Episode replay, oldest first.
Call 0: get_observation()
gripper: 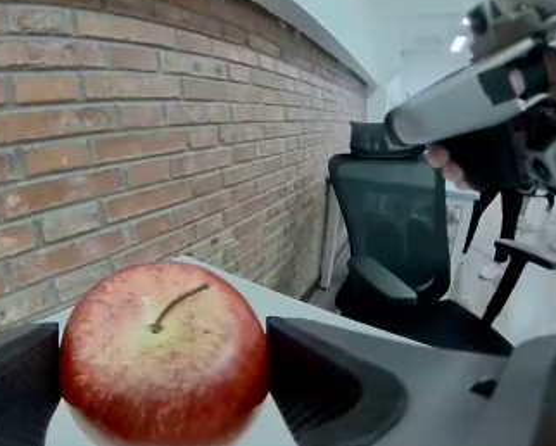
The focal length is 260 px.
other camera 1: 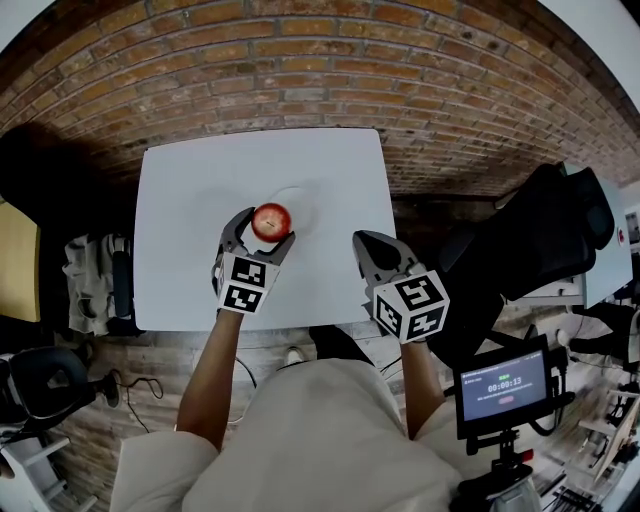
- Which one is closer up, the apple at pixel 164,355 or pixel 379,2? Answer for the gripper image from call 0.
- The closer one is the apple at pixel 164,355.
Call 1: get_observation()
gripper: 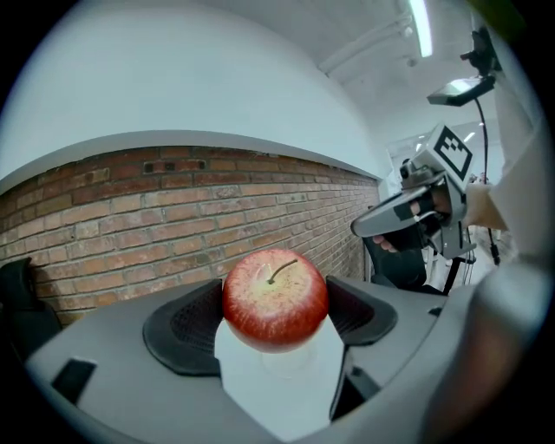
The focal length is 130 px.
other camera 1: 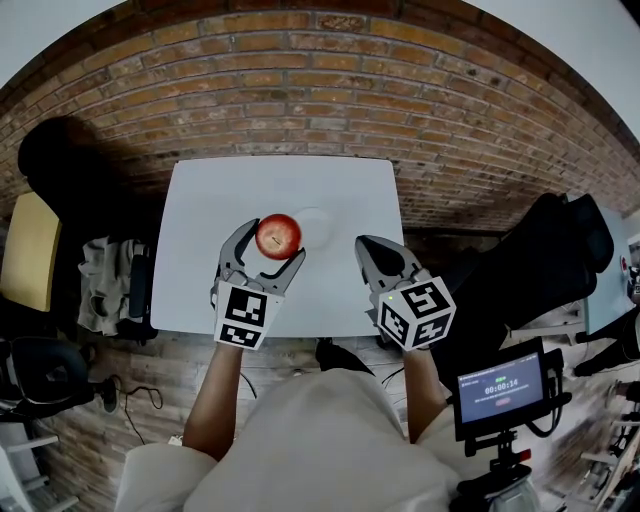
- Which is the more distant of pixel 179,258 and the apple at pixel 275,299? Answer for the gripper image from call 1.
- Pixel 179,258 is further.
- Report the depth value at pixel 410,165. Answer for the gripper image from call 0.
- Around 41.9 inches.
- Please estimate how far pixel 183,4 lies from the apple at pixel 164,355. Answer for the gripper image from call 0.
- About 27.1 inches.
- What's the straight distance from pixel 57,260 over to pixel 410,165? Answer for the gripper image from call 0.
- 46.7 inches
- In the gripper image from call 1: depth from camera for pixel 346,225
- I'd say 43.4 inches.
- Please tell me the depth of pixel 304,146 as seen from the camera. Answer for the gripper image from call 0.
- Pixel 304,146 sits about 47.1 inches away.
